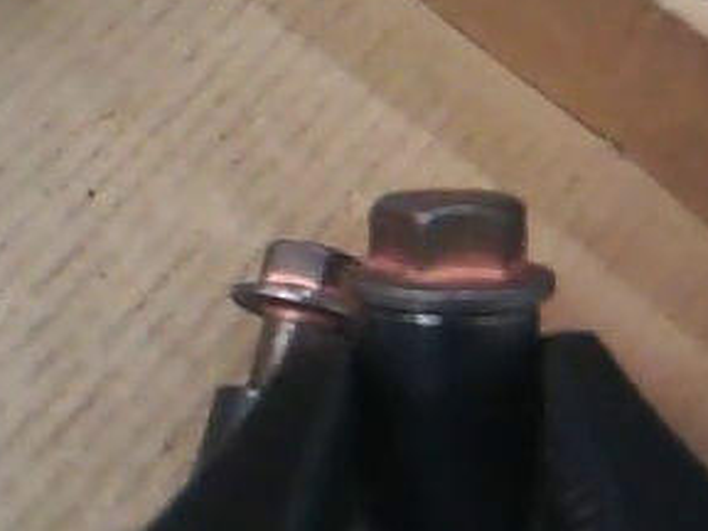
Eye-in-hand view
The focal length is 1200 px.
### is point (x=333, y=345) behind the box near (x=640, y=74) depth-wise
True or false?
False

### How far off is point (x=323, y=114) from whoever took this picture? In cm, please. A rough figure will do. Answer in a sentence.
Relative to the camera, point (x=323, y=114) sits at a depth of 19 cm.

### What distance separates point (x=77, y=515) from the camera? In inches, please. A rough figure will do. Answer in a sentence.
Measured from the camera, point (x=77, y=515) is 7 in away.

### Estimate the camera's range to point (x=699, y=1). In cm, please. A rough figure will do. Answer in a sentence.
Looking through the camera, point (x=699, y=1) is about 16 cm away.

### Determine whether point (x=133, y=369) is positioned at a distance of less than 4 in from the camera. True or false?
False

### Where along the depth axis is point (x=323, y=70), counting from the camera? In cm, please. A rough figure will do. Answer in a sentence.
The z-distance from the camera to point (x=323, y=70) is 19 cm.

